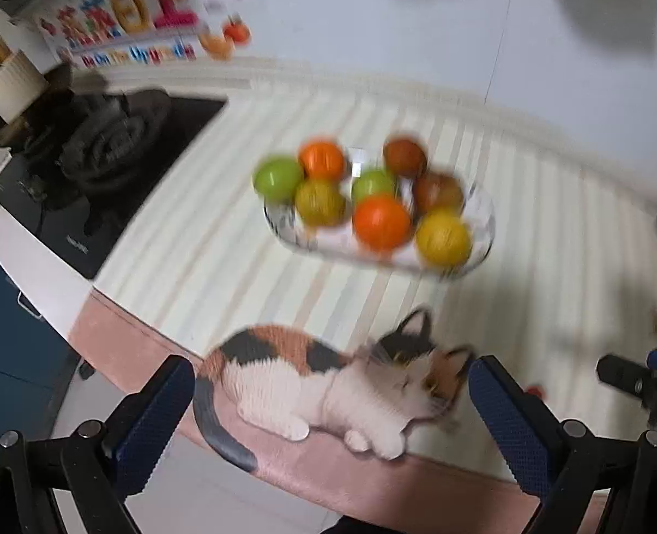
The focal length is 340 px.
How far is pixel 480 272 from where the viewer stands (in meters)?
0.368

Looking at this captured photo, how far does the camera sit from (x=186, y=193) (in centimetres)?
45.5

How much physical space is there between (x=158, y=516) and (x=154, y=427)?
1288 millimetres

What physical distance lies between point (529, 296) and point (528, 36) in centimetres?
34.3

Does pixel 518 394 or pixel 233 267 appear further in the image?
pixel 233 267

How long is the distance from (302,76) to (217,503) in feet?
4.057

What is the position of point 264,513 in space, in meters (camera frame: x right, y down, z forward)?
(-0.209, 0.809, 0.867)

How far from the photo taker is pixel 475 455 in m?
0.279

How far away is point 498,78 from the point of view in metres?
0.386

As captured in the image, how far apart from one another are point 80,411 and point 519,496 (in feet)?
4.952

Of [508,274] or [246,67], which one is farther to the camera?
[246,67]

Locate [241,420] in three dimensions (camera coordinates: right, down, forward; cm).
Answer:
(-9.0, 16.0, 31.4)

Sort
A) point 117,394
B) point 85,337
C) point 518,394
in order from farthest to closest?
point 117,394, point 85,337, point 518,394

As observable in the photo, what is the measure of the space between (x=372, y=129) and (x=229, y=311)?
340 mm

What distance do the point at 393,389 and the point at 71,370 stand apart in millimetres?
1444

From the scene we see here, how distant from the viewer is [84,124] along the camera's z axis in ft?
1.662

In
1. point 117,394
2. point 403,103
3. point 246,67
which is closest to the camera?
point 403,103

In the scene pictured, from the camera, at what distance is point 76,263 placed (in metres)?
0.413

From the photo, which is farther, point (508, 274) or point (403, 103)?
point (403, 103)

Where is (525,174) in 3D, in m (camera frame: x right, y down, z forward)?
(0.298, -0.138, 0.430)

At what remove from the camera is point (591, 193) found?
0.409 metres

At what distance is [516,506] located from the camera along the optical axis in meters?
0.244

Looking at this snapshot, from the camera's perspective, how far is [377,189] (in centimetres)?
36.7
